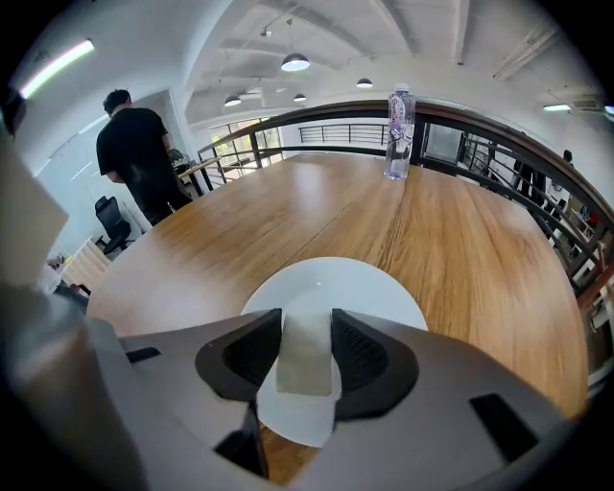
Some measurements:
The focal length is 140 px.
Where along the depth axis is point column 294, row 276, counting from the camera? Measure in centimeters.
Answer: Approximately 13.3 centimeters
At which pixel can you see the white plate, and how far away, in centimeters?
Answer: column 389, row 289, 11.4 centimeters
